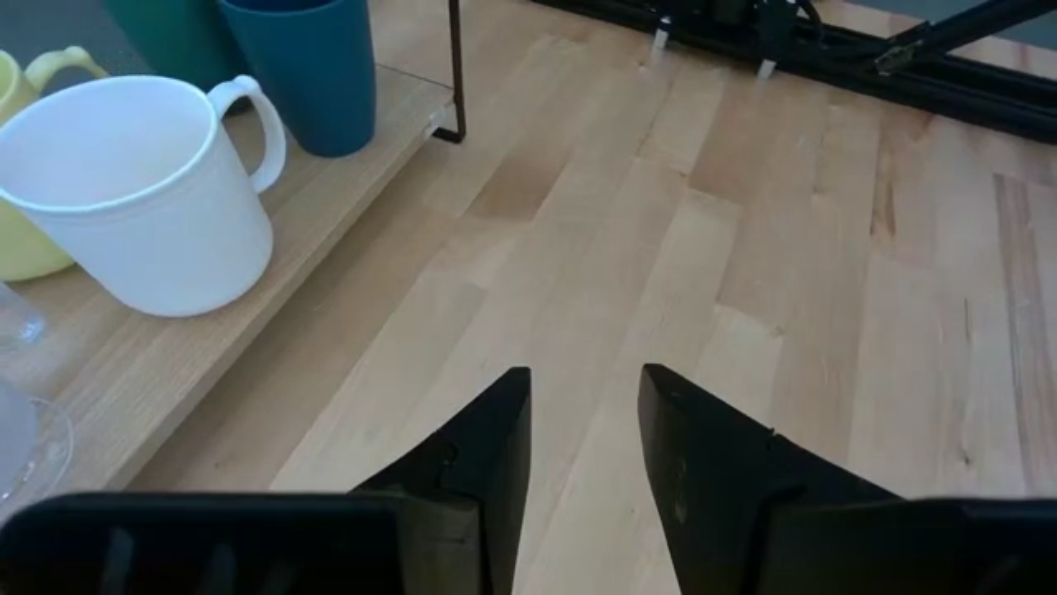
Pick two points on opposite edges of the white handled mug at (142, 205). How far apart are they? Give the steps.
Real size ≈ 11.2 cm
Opposite edges: (142, 76), (142, 311)
Size in the image = 311 - 76 = 235 px
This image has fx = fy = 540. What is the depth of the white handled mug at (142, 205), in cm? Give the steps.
Depth = focal length · real size / size in the image = 540 · 11.2 / 235 = 25.7 cm
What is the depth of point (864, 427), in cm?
32.0
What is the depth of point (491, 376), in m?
0.33
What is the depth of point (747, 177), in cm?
44.6
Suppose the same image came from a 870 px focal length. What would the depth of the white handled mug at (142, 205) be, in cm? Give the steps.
Depth = focal length · real size / size in the image = 870 · 11.2 / 235 = 41.5 cm
